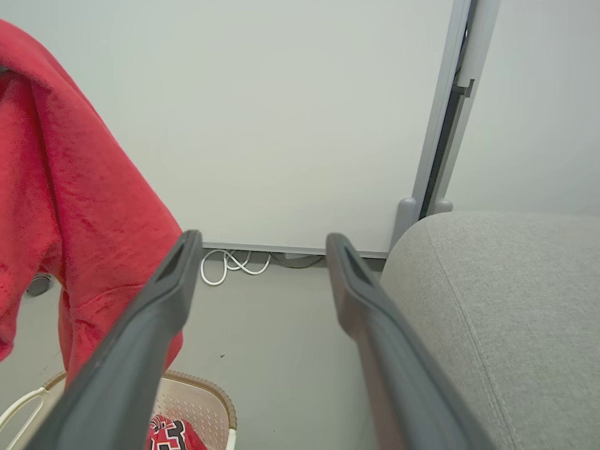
<question>Which of the surface at 292,117 and the basket @ 201,385 is the camera farther from?</question>
<answer>the surface at 292,117</answer>
<question>How far is the surface at 343,182 from me, looking through this camera in cm?</question>
<answer>73.6 cm</answer>
<question>Quick one: depth of the surface at 127,85 in cm?</question>
<answer>63.4 cm</answer>
<question>What's the depth to the surface at 486,200 in cm?</question>
<answer>74.6 cm</answer>
<question>quick check: the surface at 497,431 or the surface at 253,202 closer to cam?</question>
<answer>the surface at 497,431</answer>
